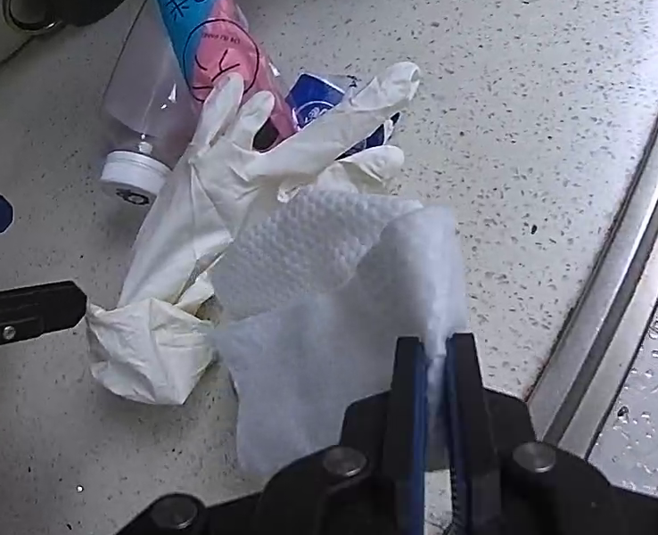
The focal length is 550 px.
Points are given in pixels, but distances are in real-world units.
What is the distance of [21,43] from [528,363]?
19.09 inches

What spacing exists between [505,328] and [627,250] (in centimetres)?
6.5

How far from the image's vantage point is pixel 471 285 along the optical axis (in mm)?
235

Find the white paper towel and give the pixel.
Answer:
[340,308]

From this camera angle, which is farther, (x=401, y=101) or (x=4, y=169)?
(x=4, y=169)

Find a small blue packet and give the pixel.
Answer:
(317,103)

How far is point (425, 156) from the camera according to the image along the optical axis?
0.260 metres

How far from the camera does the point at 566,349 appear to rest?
209 mm

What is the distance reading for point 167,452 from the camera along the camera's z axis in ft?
0.856

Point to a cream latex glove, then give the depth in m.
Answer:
(224, 219), 0.227 m

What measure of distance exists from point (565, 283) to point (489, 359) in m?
0.047

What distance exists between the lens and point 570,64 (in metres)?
0.248

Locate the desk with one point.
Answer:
(543,68)

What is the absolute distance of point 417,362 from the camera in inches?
4.71

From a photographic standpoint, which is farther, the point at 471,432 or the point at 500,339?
the point at 500,339

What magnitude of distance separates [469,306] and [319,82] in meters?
0.134

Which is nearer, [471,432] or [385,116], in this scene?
[471,432]

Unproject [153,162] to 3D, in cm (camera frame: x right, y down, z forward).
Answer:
(-9.3, -5.2, 27.1)

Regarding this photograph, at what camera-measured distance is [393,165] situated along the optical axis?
0.252m

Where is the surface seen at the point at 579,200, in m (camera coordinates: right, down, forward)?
(0.114, -0.030, 0.228)

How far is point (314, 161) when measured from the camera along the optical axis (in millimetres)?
235
